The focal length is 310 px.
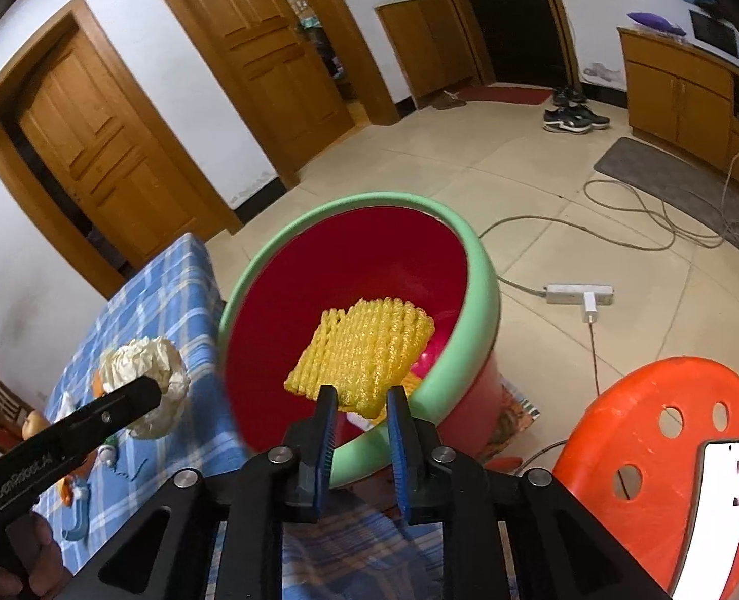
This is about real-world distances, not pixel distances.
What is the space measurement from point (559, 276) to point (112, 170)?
7.806ft

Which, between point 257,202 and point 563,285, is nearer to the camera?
point 563,285

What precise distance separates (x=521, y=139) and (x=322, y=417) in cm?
165.0

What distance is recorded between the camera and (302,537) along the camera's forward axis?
14.1 cm

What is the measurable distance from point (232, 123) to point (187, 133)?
0.270 meters

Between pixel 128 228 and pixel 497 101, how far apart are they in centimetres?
268.2

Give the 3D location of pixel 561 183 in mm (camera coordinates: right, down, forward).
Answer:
(737, -453, 980)

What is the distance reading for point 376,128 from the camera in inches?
80.73

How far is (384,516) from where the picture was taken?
213mm

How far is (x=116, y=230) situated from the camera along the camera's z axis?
1.623 m

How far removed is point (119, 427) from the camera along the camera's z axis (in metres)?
0.107

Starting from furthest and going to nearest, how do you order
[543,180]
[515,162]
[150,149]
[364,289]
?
[150,149] → [515,162] → [543,180] → [364,289]

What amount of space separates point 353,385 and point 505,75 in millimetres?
2894

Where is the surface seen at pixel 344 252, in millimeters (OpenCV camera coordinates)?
(-25, -49, 321)

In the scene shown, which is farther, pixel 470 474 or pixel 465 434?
pixel 465 434

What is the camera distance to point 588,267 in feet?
2.377

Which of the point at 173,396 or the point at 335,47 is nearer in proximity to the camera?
the point at 173,396

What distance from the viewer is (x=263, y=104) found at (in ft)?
5.572

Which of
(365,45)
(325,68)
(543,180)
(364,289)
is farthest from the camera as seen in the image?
(325,68)

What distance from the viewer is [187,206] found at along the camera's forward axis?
173.3 centimetres

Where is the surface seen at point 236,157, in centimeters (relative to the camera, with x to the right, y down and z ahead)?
(-77.0, -84.0, 158.3)

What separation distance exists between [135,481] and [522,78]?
293.0 cm

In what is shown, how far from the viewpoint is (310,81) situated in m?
1.896
